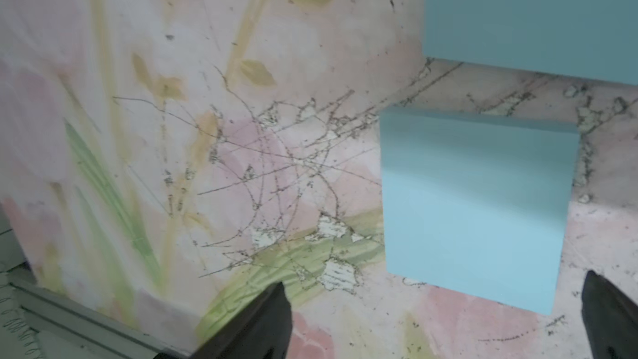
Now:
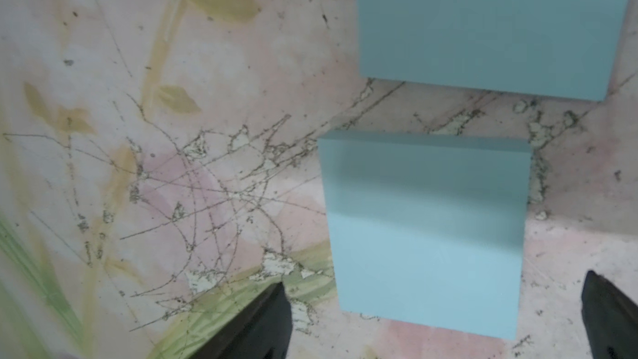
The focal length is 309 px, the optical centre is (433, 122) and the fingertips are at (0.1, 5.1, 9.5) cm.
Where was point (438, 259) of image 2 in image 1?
[481, 232]
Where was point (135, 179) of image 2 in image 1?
[215, 142]
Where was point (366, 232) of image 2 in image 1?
[416, 202]
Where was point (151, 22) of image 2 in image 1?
[240, 4]
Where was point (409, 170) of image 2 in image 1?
[460, 145]
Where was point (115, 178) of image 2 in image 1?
[198, 140]
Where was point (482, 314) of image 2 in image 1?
[519, 288]
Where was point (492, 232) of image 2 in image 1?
[537, 210]
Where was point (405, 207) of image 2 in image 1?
[454, 181]
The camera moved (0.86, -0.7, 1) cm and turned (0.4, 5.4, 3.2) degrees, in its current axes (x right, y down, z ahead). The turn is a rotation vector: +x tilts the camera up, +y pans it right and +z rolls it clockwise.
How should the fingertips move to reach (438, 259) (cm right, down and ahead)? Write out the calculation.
In image 1: (481, 232)
Lens distortion: small
With the camera's turn undone = (481, 232) rotated by (-0.4, -5.4, -3.2) degrees = (458, 231)
Disparity in y = 231 - 259 = -28 px
Pixels from centre = 231 - 122 = 109 px
Depth = (focal length * move down - pixels from centre * move ahead) / disparity = (309 * (-0.7) - 109 * 1) / (-28) = (-216.3 - 109) / (-28) = -325.3 / (-28) = 11.6 cm
Right of the camera ~ 0.2 cm
Down from the camera ~ 4.8 cm
Offset = (right, down, depth) - fingertips = (0.2, 4.8, 11.6) - (0.1, 5.1, 9.5) = (0.1, -0.3, 2.1) cm
Between the fingers? no
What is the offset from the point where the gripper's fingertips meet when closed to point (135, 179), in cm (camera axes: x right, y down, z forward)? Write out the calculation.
In image 1: (215, 142)
Lens distortion: small
With the camera's turn undone = (215, 142) rotated by (-0.4, -5.4, -3.2) degrees = (170, 160)
Disparity in x = 170 - 135 = 35 px
Pixels from centre = 170 - 433 = -263 px
Depth = (focal length * move right - pixels from centre * move ahead) / disparity = (309 * 0.86 - (-263) * 1) / 35 = (265.74 - (-263)) / 35 = 528.74 / 35 = 15.1 cm
Right of the camera ~ -14.6 cm
Down from the camera ~ 2.6 cm
Offset = (right, down, depth) - fingertips = (-14.6, 2.6, 15.1) - (0.1, 5.1, 9.5) = (-14.7, -2.5, 5.6) cm
Between the fingers? no
